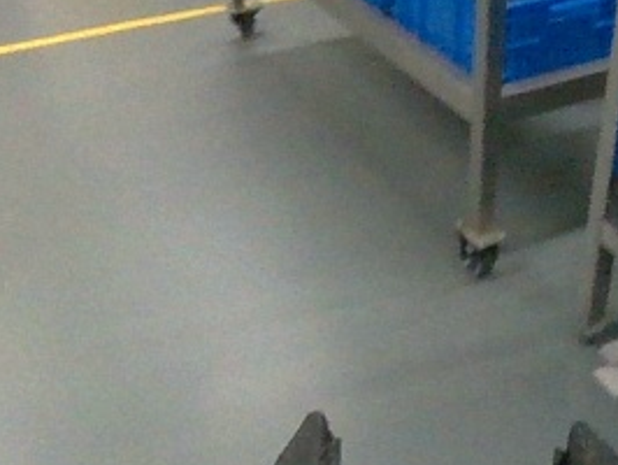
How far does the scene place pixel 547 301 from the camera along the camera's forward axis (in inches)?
70.18

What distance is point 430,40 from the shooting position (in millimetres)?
1871

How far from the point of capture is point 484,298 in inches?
70.98

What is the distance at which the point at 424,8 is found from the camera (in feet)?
6.085

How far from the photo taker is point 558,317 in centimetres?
173.9

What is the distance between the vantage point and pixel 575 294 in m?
1.791

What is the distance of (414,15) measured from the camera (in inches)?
75.04
